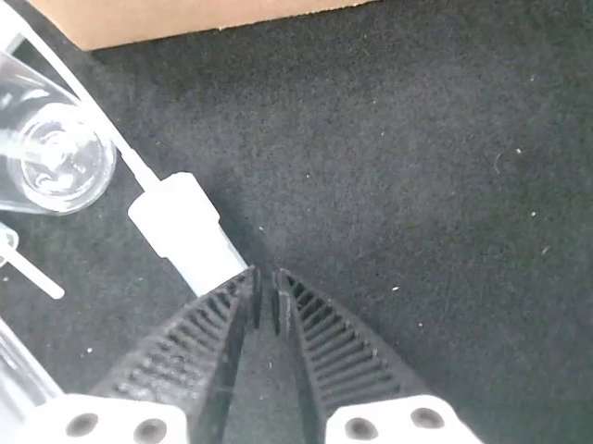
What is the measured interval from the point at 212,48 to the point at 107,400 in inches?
4.78

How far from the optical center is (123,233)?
0.155m

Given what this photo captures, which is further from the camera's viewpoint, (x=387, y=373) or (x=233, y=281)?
(x=233, y=281)

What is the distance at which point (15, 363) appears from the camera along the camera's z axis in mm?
152

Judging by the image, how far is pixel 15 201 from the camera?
151mm

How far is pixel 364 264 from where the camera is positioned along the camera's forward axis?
145 mm

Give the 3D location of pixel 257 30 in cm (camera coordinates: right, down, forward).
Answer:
(-1.3, -6.9, 15.4)

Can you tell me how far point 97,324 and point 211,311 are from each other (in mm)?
67

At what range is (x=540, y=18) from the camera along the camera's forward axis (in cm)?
14.6

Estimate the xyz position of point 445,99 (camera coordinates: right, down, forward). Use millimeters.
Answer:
(53, -41, 146)

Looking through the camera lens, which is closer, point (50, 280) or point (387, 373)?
point (387, 373)

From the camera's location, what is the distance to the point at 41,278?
0.508 feet

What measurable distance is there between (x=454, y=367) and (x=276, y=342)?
0.061 m

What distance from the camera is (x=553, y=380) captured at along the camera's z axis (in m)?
0.142

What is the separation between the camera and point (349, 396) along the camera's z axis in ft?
0.281

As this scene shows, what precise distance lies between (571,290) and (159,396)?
0.444 feet

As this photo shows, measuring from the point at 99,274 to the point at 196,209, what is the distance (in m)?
0.050

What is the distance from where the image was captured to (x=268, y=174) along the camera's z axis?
15.0cm

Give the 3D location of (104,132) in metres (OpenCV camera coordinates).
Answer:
(-0.067, -0.031, 0.152)

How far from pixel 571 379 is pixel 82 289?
17.3 centimetres

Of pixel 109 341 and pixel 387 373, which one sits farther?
pixel 109 341
